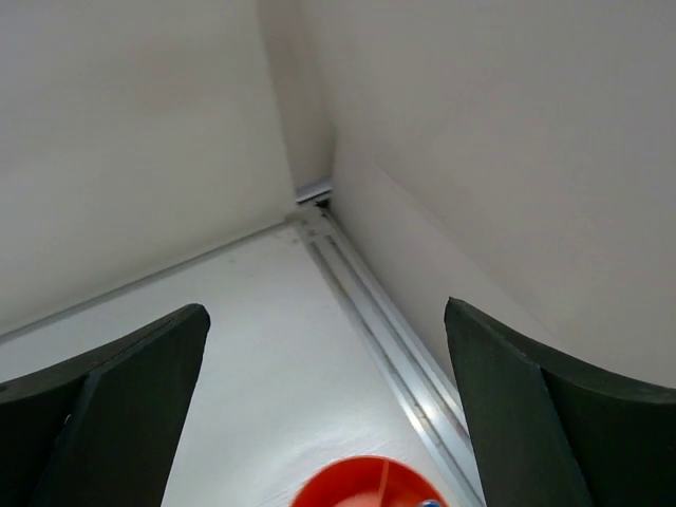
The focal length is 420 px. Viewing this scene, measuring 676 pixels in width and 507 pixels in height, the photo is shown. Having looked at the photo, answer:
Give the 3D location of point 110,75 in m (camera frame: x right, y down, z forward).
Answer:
(-0.246, -0.193, 0.442)

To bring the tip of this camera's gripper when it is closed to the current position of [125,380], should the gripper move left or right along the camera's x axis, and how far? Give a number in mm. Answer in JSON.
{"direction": "left", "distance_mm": 43}

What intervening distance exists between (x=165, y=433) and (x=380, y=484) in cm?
29.7

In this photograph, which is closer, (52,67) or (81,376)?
(81,376)

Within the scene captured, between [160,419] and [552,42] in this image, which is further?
[552,42]

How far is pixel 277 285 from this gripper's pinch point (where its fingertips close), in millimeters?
464

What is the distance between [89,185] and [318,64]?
12.93 inches

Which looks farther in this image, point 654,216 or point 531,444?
point 654,216

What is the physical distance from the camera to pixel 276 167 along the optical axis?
0.622m

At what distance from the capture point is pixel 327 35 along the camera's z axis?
48.2cm

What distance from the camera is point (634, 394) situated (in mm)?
64

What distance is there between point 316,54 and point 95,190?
32.9cm

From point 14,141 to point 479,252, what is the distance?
19.89 inches

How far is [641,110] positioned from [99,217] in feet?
1.903

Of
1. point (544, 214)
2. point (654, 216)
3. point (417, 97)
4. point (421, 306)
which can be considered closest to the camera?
point (654, 216)

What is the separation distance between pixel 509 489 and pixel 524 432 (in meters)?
0.019

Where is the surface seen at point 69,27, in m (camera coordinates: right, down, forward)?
(-0.262, -0.221, 0.399)

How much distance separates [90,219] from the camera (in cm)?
54.3

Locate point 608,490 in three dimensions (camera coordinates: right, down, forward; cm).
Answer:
(4.2, 3.6, 6.4)

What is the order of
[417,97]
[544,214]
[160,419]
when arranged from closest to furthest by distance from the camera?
1. [160,419]
2. [544,214]
3. [417,97]

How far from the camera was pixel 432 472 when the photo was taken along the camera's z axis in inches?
17.08

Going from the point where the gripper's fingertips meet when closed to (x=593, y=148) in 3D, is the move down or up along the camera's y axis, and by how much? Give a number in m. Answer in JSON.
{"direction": "up", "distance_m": 0.086}

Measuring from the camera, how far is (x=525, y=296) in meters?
0.382

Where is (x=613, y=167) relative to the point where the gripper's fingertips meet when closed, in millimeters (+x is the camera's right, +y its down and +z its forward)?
(170, -73, 101)

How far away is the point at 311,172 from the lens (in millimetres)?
686

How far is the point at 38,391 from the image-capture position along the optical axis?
72 millimetres

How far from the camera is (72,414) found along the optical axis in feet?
0.247
